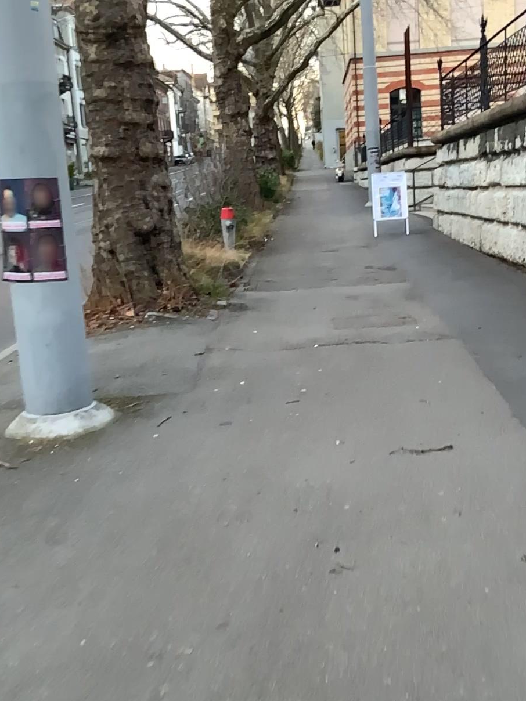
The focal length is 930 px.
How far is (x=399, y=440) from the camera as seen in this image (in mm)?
4810

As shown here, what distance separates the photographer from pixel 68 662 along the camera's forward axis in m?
2.97

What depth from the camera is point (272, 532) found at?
3819 mm

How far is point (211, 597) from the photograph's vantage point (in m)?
3.30

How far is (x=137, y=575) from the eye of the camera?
139 inches

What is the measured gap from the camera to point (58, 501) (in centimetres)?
442

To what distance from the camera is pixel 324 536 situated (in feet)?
12.2
